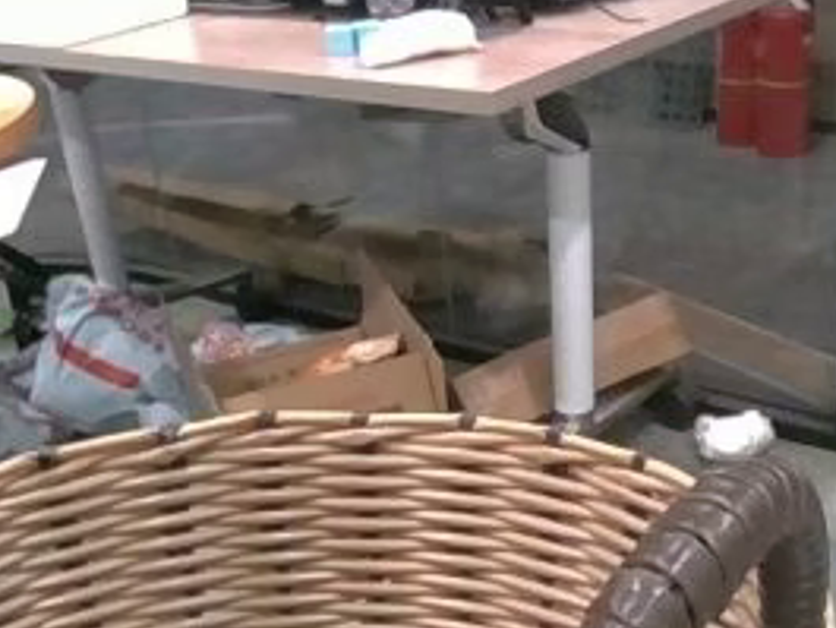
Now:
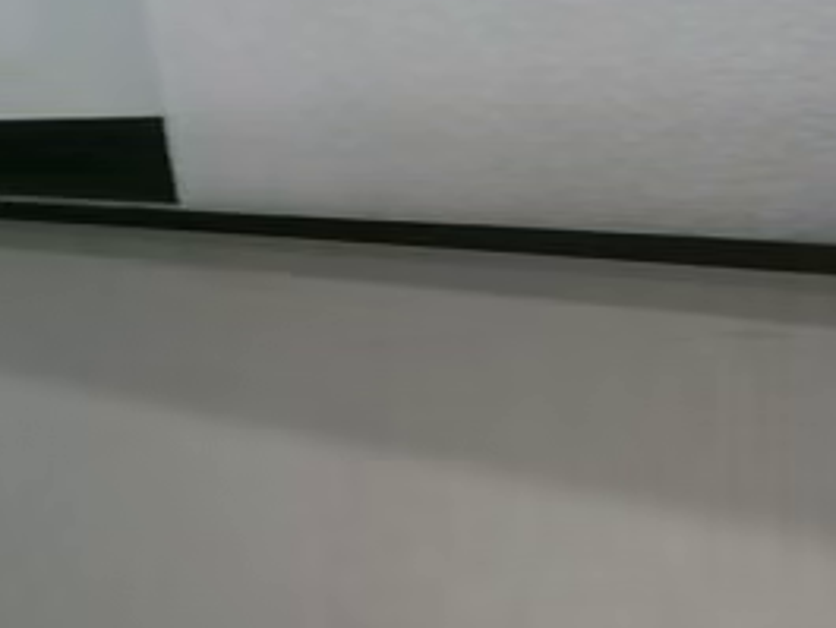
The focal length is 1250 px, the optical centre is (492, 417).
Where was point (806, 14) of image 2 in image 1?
out of view
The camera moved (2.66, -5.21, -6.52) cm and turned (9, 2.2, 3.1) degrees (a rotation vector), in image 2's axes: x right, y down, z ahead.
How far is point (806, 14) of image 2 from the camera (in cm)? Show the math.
In image 1: out of view, so can't triangulate
Depth by eye ≈ 42.4 cm
